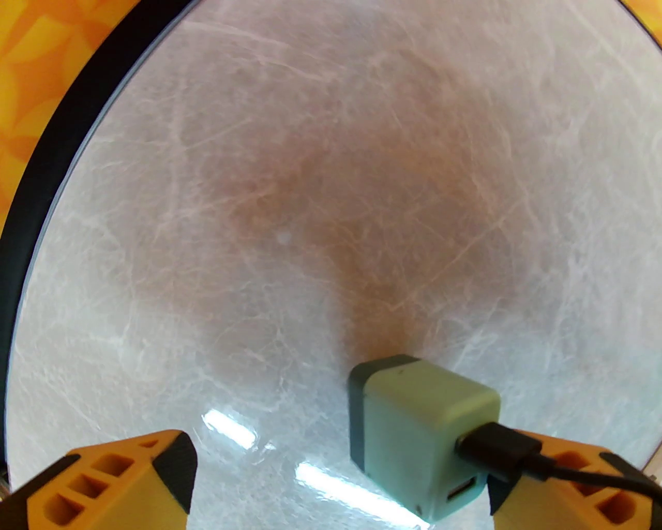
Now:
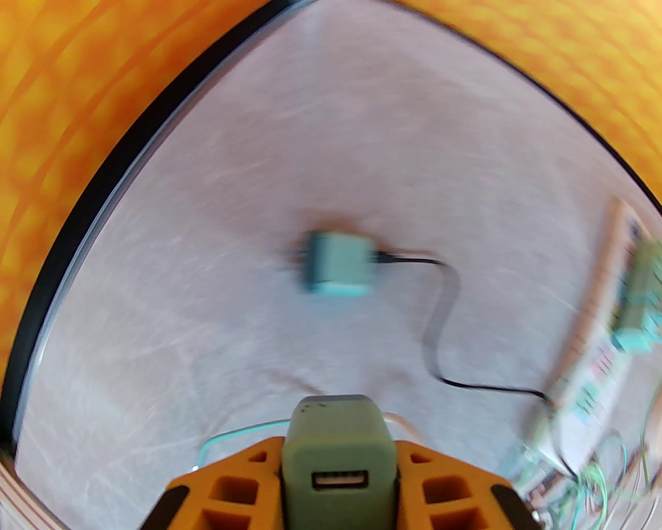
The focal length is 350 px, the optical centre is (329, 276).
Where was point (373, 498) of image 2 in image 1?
moved
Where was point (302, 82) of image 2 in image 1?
[369, 12]
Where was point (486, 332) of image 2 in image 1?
hidden
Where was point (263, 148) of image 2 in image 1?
[278, 159]
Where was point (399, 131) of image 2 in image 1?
[549, 148]
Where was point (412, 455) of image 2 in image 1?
on the gripper
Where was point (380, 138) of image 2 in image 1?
[520, 161]
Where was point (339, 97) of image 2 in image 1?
[445, 52]
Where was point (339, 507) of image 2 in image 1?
moved
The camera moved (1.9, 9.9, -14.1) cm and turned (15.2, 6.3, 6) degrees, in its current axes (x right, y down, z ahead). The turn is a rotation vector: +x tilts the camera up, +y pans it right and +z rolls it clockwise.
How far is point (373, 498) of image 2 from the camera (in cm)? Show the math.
Match in image 1: it moved, so can't triangulate
Depth ~ 6.7 cm
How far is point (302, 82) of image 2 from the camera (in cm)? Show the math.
Match in image 1: (369, 12)
Lens distortion: too large to triangulate
Depth ~ 28.9 cm
